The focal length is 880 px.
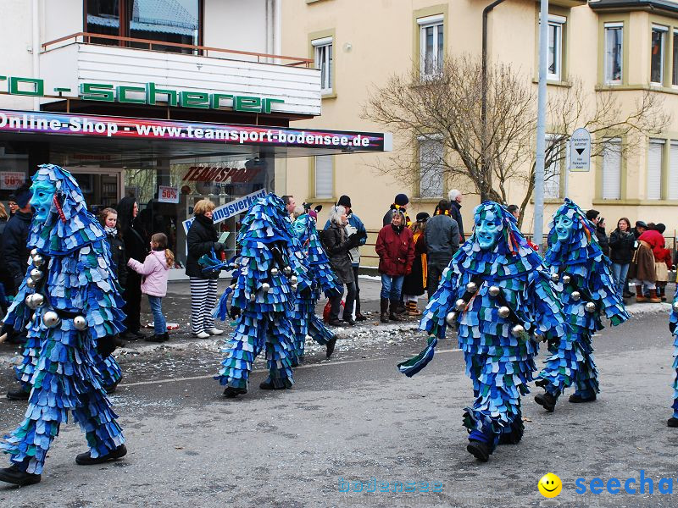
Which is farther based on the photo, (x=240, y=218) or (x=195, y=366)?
(x=240, y=218)

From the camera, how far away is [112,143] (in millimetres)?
16305

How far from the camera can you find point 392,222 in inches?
541

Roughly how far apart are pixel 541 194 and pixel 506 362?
11074 millimetres

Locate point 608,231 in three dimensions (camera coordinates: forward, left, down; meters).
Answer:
(24.77, -7.60, -0.63)

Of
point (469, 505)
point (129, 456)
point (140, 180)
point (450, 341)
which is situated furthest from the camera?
point (140, 180)

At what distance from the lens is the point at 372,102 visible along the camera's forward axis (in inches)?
855

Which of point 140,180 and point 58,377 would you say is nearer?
point 58,377

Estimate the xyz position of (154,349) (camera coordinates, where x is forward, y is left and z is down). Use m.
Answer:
(10.92, 2.27, 1.17)

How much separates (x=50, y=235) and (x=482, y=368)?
3096 millimetres

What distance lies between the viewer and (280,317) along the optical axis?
8.49 metres

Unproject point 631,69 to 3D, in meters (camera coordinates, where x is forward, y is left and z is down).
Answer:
(23.94, -7.97, -5.02)

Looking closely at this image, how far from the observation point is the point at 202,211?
11.8 meters

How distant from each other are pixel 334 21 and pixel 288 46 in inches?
78.2

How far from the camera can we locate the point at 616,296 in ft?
26.3

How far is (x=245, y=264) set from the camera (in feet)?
28.0

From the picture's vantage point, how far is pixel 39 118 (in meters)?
13.6

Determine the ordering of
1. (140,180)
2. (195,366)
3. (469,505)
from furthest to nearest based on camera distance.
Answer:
(140,180) > (195,366) > (469,505)

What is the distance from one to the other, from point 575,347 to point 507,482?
250cm

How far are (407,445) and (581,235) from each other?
276 cm

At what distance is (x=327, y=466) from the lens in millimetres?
5897

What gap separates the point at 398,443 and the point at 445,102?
1379 centimetres

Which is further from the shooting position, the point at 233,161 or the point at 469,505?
the point at 233,161
